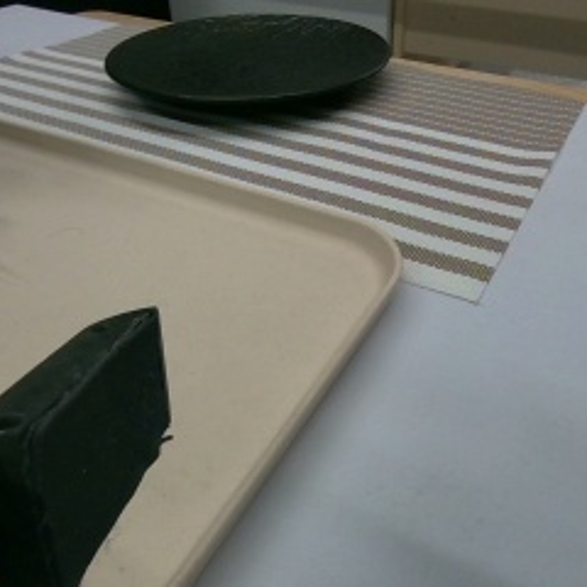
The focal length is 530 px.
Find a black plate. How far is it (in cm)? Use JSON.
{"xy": [250, 57], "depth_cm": 41.9}
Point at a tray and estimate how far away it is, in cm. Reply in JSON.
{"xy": [108, 233], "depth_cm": 24.5}
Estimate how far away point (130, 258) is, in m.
0.231
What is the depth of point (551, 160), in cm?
31.3
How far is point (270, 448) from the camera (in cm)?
15.1
